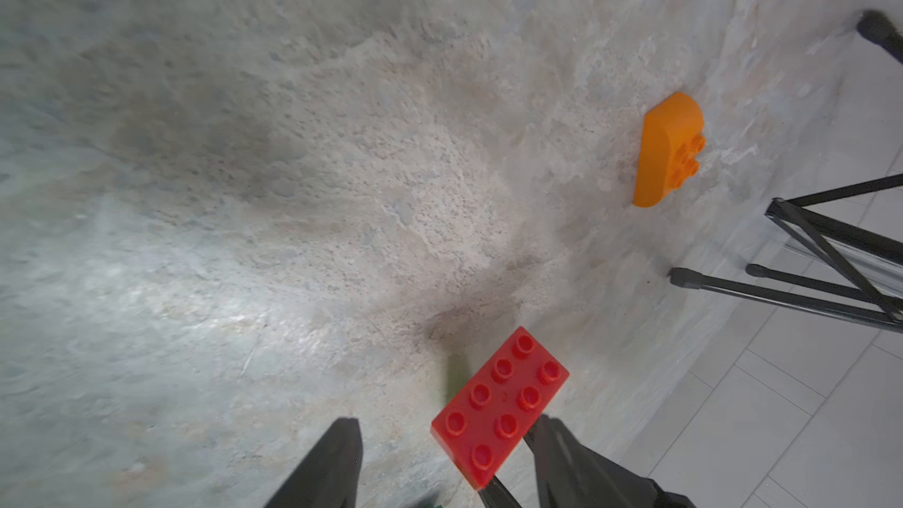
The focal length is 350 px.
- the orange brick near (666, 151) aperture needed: 3.4 cm.
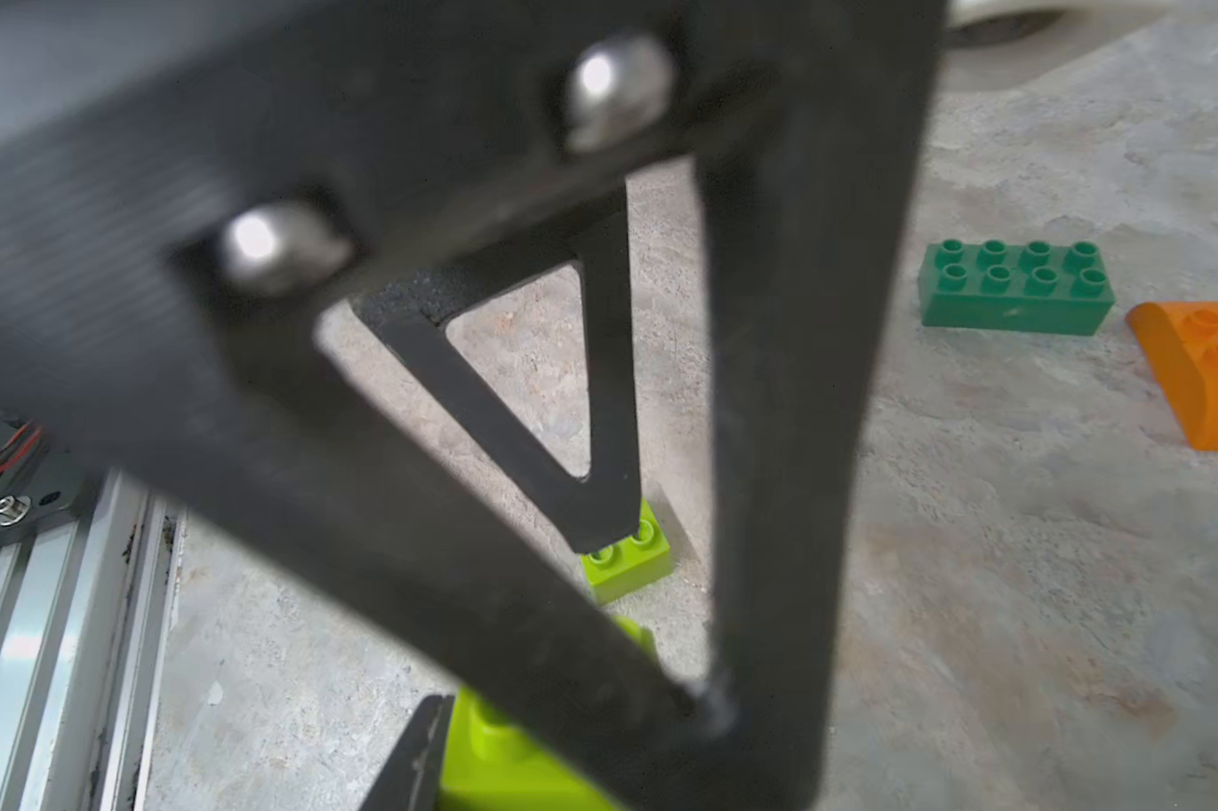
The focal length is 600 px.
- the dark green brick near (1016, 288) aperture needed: 3.7 cm.
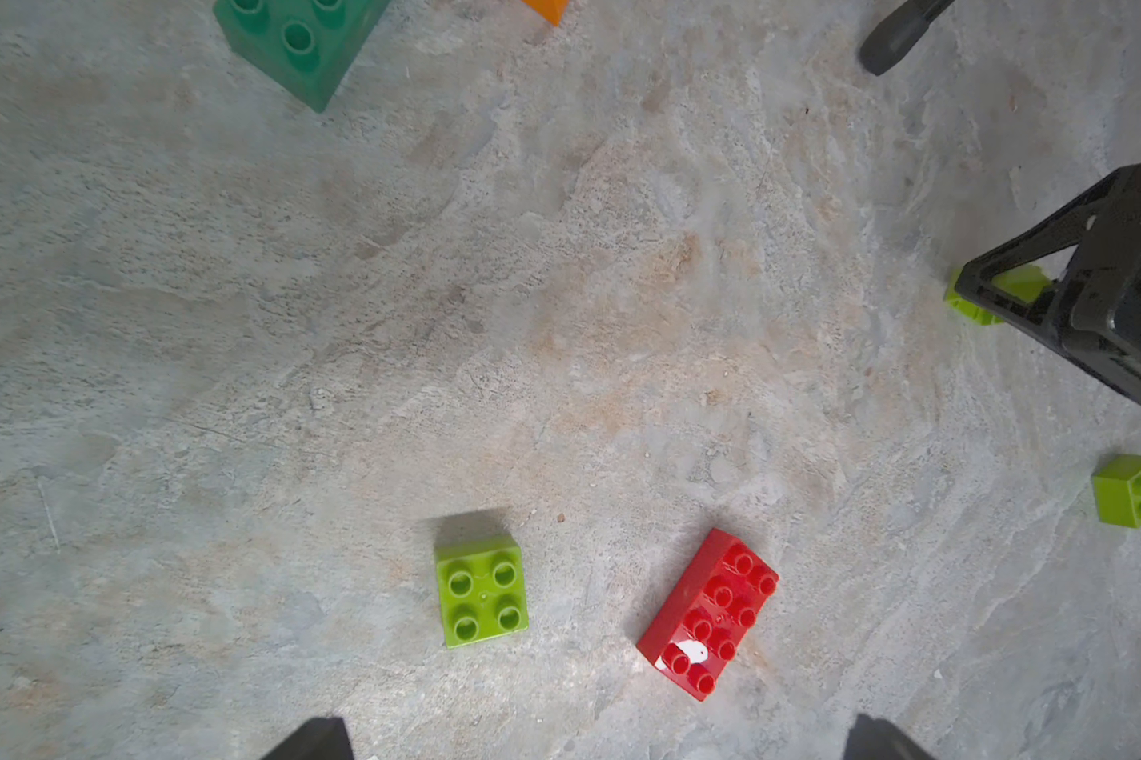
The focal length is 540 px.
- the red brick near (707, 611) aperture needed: 3.6 cm.
